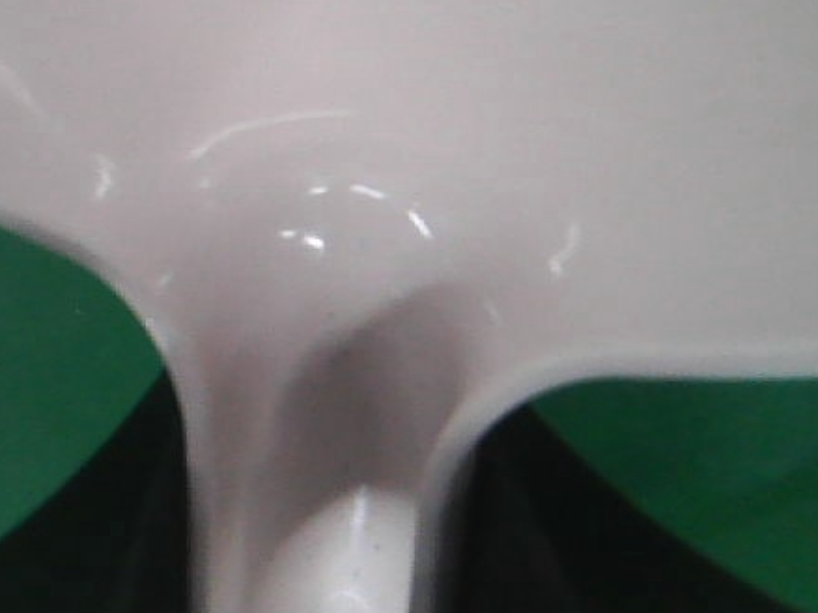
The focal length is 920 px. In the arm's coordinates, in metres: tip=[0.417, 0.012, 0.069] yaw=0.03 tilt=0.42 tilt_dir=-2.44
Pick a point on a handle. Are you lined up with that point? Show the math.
Handle: at (314, 561)
Going straight down, the gripper lands at: (324, 412)
Gap right in the image ≈ 0.005 m
Gap up in the image ≈ -0.002 m
Image right, in the arm's axes = (cos(yaw), sin(yaw)) = (cos(0.03), sin(0.03)) = (1.000, 0.030)
Image up, in the arm's axes = (-sin(yaw), cos(yaw)) = (-0.030, 1.000)
Move = gap right × image right + gap up × image up = 0.005 × (1.000, 0.030) + (-0.002) × (-0.030, 1.000) = (0.005, -0.002) m
New position = tip + move = (0.417, 0.012) + (0.005, -0.002) = (0.422, 0.010) m
Distance to move = √(0.005² + (-0.002)²) = 0.005 m
Lined up (within 0.02 m)? 0.005 < 0.02, so yes
